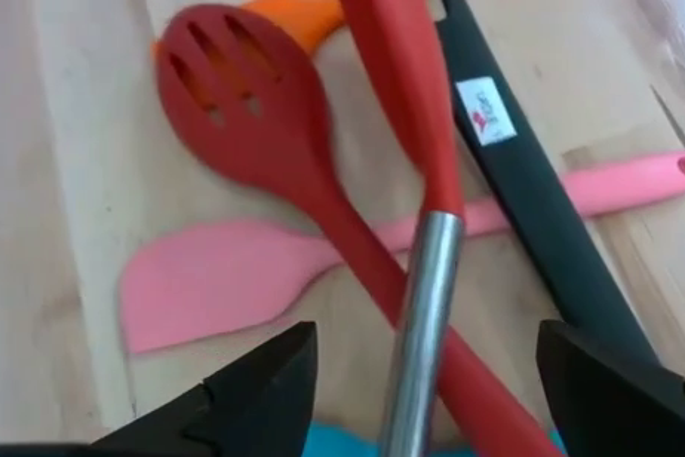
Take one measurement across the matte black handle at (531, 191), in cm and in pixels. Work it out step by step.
Physical size ≈ 2.0 cm
Opposite edges: (503, 207), (558, 178)
Size in the image = √((558 − 503)² + (207 − 178)²) = 62 px
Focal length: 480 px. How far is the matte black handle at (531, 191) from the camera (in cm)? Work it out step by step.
Distance from the camera = focal length × physical size / size in the image = 480 × 2.0 / 62 = 15.5 cm
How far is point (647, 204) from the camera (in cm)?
16.8
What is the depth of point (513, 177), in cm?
15.8
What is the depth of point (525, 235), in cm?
15.5
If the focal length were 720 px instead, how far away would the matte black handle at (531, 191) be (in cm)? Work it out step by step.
Distance from the camera = focal length × physical size / size in the image = 720 × 2.0 / 62 = 23.2 cm
